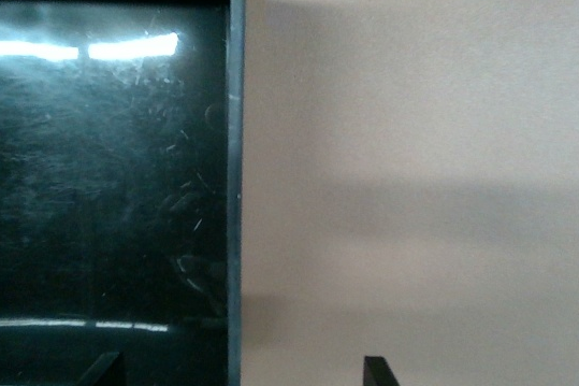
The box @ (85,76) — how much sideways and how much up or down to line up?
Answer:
left: 0.086 m; up: 0.125 m
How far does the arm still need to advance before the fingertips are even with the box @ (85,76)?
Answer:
0.064 m
